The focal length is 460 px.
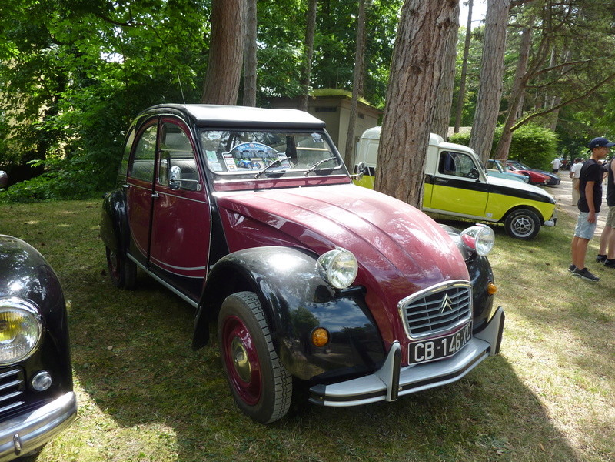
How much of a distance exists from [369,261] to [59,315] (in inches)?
67.8

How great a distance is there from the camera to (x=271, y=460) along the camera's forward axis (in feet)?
8.77

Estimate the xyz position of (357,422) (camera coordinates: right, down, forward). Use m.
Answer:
(0.33, 1.26, 3.06)

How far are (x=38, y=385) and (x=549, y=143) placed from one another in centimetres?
3026

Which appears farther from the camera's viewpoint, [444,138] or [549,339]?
[444,138]

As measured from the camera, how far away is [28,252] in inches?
104

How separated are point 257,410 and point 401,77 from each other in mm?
4210

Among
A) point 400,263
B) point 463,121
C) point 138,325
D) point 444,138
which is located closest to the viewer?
point 400,263

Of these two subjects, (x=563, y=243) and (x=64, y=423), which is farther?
(x=563, y=243)

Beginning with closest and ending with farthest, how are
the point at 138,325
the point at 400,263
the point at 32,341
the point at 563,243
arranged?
1. the point at 32,341
2. the point at 400,263
3. the point at 138,325
4. the point at 563,243

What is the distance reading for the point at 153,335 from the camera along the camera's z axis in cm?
420

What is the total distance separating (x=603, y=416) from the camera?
3.39 meters

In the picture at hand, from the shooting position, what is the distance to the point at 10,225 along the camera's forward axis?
329 inches

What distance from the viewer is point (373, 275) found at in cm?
278

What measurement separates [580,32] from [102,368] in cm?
1927

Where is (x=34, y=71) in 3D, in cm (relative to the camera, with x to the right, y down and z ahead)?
(-960, -558, 1631)

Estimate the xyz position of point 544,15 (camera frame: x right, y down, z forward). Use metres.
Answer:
(8.36, -7.58, 16.38)

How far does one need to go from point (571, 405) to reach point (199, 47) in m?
11.6

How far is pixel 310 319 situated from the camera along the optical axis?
258 cm

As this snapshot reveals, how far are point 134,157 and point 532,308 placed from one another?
16.1ft

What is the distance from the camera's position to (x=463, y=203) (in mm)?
10016

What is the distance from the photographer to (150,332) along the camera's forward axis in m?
4.26

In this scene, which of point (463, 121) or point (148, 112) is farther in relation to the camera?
point (463, 121)
